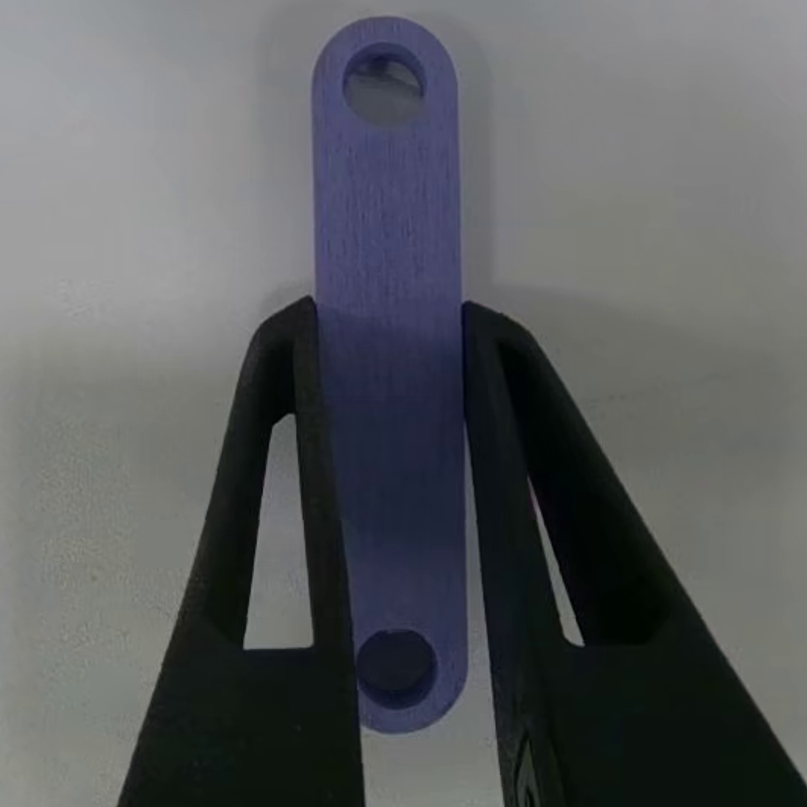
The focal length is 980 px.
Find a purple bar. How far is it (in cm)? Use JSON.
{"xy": [389, 145], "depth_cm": 11.3}
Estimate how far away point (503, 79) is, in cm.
12.6
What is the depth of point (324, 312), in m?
0.115
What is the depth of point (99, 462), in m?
0.128
